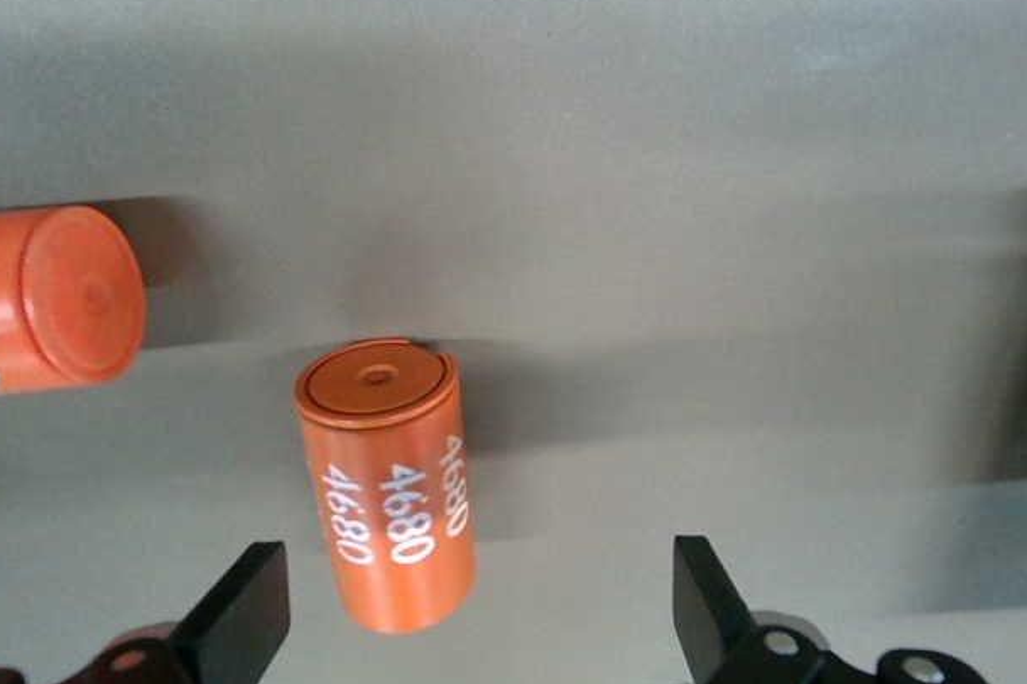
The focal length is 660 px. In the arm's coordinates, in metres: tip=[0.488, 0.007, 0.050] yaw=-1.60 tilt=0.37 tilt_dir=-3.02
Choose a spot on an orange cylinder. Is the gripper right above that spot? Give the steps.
Orange cylinder: at (387, 487)
Going straight down, the gripper lands at: (483, 414)
Error right in the picture ≈ -0.025 m
Error up in the picture ≈ 0.007 m, after correcting for the viewing angle (in raw pixels, the point is below the landing spot)
Picture right, in the arm's axes = (cos(yaw), sin(yaw)) = (cos(-1.60), sin(-1.60)) = (-0.029, -1.000)
Picture up, in the arm's axes = (-sin(yaw), cos(yaw)) = (1.000, -0.029)
Move = error right × picture right + error up × picture up = -0.025 × (-0.029, -1.000) + 0.007 × (1.000, -0.029) = (0.008, 0.025) m
Goal = tip + move = (0.488, 0.007) + (0.008, 0.025) = (0.496, 0.032) m
Length of the move = √(0.008² + 0.025²) = 0.026 m
Lined up (within 0.02 m)? 0.026 ≥ 0.02, so no
